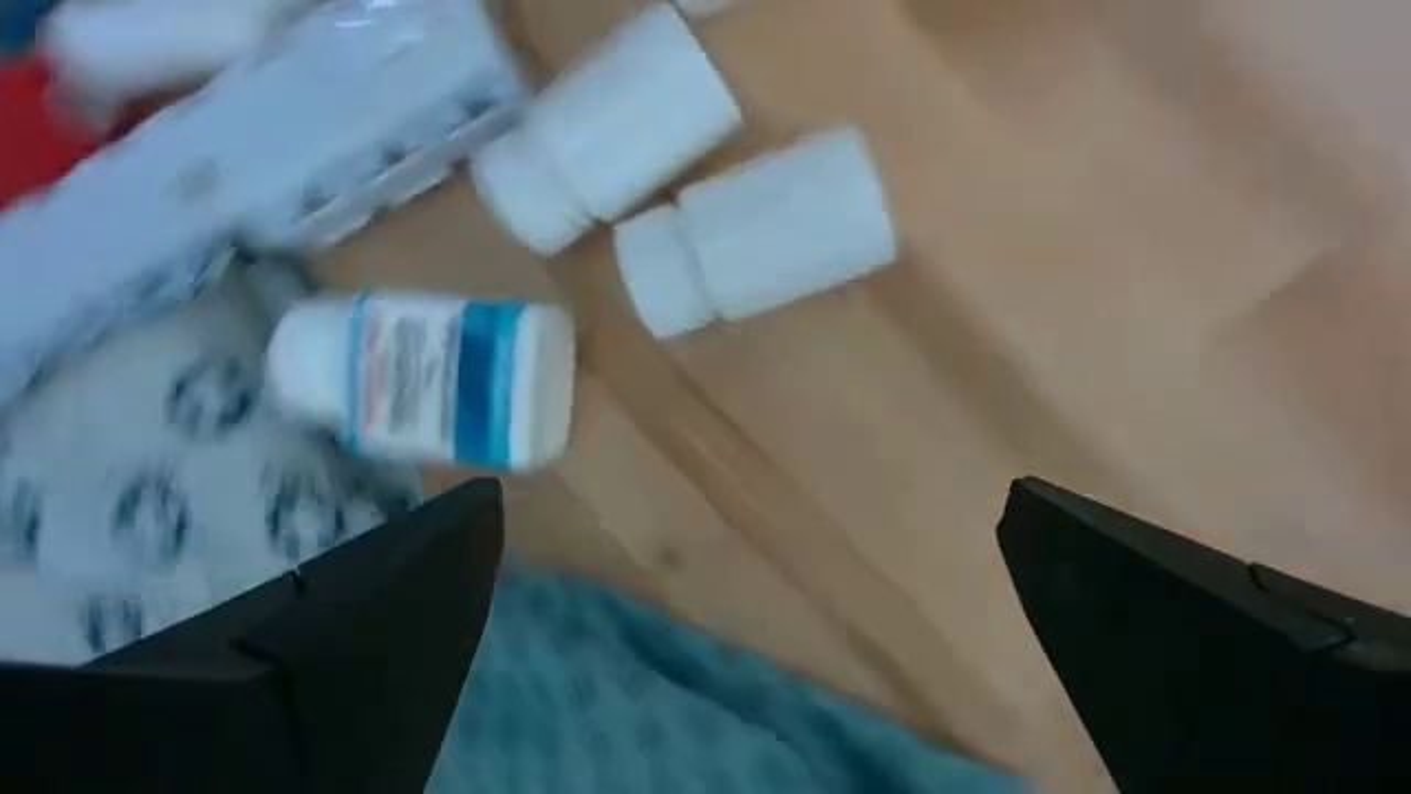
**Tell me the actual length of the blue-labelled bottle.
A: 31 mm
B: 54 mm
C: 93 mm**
C

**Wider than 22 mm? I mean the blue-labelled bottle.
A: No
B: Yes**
B

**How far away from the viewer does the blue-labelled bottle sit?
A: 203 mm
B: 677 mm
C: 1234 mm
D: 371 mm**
A

